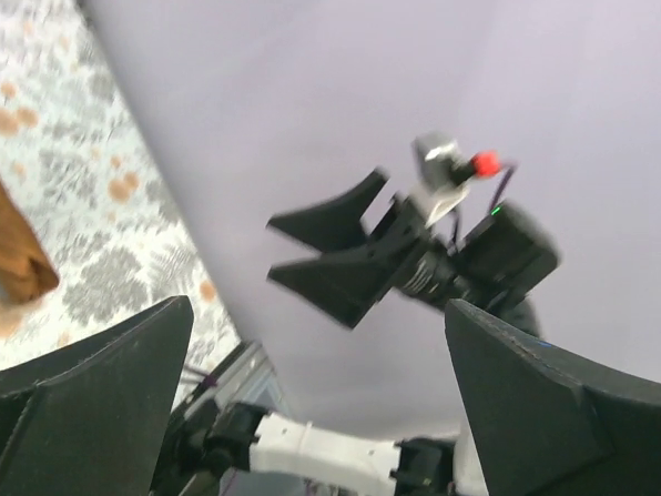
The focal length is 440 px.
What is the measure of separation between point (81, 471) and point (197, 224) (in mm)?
811

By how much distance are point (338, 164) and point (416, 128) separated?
0.465ft

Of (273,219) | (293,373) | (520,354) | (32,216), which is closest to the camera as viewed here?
(520,354)

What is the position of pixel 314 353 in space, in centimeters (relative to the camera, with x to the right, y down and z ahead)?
(-3.3, 21.2, 87.3)

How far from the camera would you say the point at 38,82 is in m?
0.644

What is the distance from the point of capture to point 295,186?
30.85 inches

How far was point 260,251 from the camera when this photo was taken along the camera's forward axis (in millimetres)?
837

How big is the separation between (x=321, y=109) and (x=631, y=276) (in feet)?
1.792

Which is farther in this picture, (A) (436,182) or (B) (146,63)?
(B) (146,63)

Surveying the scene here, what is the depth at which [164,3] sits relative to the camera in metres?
0.769

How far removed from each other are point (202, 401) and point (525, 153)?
0.649 meters

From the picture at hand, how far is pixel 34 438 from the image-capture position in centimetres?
6.8

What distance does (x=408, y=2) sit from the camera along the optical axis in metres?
0.656

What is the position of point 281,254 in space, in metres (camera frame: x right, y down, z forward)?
(-0.094, 0.013, 0.828)

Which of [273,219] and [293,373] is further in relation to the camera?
[293,373]

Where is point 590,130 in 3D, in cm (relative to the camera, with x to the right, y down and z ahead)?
(37.0, -16.7, 62.4)

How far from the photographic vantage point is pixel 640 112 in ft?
1.972

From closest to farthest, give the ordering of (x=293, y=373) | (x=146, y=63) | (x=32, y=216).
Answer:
(x=32, y=216) → (x=146, y=63) → (x=293, y=373)

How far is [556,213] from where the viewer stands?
0.662 meters

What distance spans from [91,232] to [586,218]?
738 millimetres

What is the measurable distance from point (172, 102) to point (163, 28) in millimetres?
129

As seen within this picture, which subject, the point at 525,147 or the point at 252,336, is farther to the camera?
the point at 252,336

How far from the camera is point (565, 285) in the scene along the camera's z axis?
682 millimetres
